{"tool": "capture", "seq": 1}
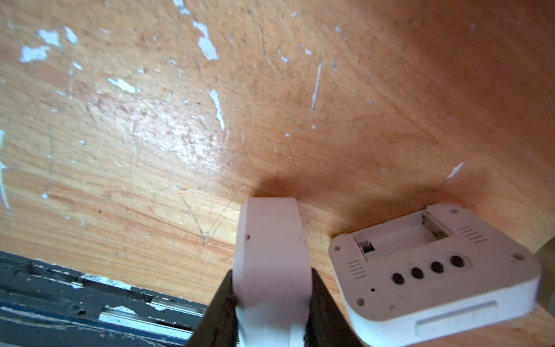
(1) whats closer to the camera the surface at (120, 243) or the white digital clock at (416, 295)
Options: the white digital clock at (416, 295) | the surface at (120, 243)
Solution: the white digital clock at (416, 295)
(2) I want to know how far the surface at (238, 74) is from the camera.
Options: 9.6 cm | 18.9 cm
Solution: 9.6 cm
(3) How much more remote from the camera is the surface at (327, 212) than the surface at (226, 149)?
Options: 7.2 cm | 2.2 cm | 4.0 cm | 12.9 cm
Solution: 2.2 cm
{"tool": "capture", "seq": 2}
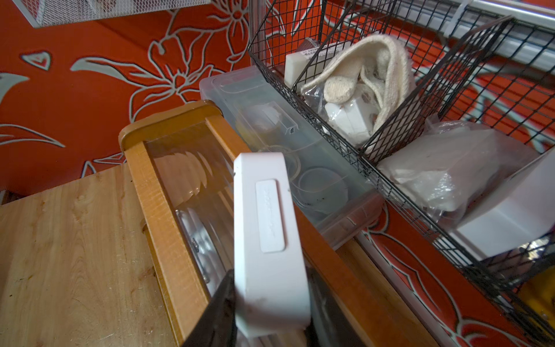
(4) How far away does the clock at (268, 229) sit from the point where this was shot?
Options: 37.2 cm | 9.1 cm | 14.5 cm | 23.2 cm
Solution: 9.1 cm
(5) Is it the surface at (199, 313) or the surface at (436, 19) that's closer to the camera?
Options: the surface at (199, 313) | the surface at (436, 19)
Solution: the surface at (199, 313)
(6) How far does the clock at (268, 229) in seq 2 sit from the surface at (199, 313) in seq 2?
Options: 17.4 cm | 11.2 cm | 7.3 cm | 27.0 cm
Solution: 7.3 cm
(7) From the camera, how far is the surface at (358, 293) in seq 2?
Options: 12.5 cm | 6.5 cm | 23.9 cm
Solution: 12.5 cm
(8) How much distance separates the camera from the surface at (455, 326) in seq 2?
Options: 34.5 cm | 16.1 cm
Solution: 34.5 cm
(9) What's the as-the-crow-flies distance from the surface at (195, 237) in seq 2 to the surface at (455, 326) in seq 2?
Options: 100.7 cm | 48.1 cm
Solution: 48.1 cm
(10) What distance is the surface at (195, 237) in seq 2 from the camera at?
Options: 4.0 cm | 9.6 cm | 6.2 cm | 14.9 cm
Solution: 14.9 cm
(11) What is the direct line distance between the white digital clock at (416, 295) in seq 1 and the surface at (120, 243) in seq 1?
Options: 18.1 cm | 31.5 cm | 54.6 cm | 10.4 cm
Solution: 18.1 cm
